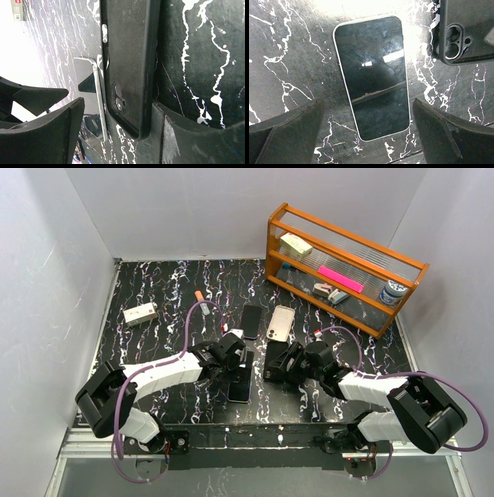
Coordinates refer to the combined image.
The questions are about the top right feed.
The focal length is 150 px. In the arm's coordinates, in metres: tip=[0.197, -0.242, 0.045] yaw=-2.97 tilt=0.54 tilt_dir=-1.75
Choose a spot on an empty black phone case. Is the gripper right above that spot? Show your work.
Empty black phone case: pixel (471, 32)
Going straight down, the gripper lands at: (363, 89)
Error right in the picture ≈ 0.127 m
Error up in the picture ≈ 0.064 m
Picture right, in the arm's axes = (cos(yaw), sin(yaw)) = (cos(-2.97), sin(-2.97)) = (-0.985, -0.171)
Picture up, in the arm's axes = (-sin(yaw), cos(yaw)) = (0.171, -0.985)
Move = error right · picture right + error up · picture up = 0.127 · (-0.985, -0.171) + 0.064 · (0.171, -0.985) = (-0.114, -0.085) m
Goal = tip + move = (0.197, -0.242) + (-0.114, -0.085) = (0.083, -0.327) m
Length of the move = √((-0.114)² + (-0.085)²) = 0.142 m
Lined up (within 0.02 m)? 0.142 ≥ 0.02, so no
